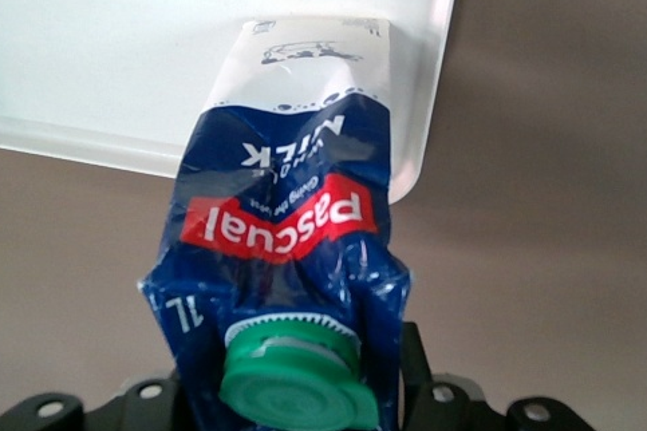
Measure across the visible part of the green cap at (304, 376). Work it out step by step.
True span ≈ 2.9 cm
Edges: (223, 373), (359, 378)
Span in pixels = √((359 - 223)² + (378 - 373)²) = 136 px
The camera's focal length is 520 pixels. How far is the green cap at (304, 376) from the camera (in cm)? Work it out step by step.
Distance from the camera = focal length × true span / span in pixels = 520 × 2.9 / 136 = 11.1 cm
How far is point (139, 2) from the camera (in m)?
0.283
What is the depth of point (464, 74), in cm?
27.5
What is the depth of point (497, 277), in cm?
33.9
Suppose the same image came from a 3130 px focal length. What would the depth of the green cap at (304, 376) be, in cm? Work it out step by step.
Distance from the camera = focal length × true span / span in pixels = 3130 × 2.9 / 136 = 66.7 cm
